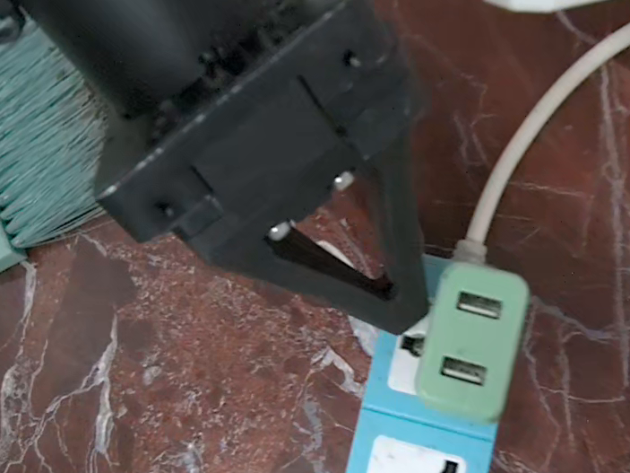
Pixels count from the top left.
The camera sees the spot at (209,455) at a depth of two hundred fifty-two millimetres.
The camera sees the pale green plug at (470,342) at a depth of one hundred sixty-two millimetres.
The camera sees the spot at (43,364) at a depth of two hundred eighty-four millimetres.
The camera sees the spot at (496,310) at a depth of one hundred sixty-three millimetres.
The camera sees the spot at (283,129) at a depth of one hundred twenty-six millimetres.
